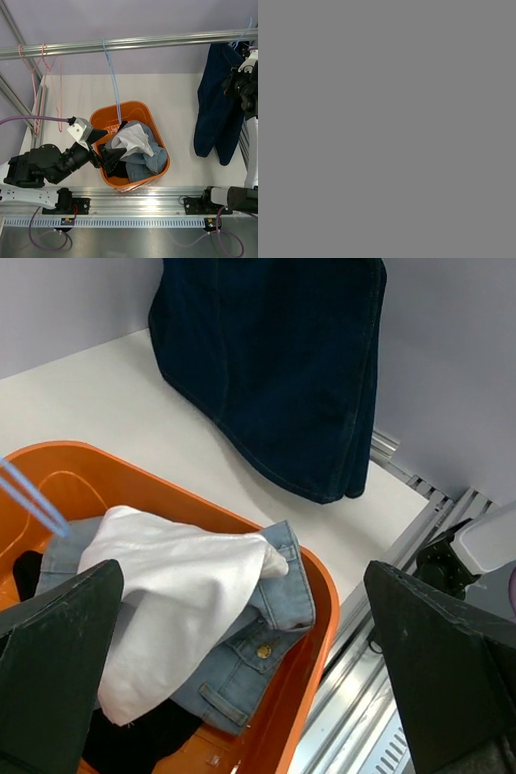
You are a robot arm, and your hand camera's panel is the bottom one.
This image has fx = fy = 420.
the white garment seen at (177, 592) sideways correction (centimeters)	left by 4.3
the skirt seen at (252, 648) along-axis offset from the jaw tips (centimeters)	11.0
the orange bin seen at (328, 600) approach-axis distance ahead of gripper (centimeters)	12.5
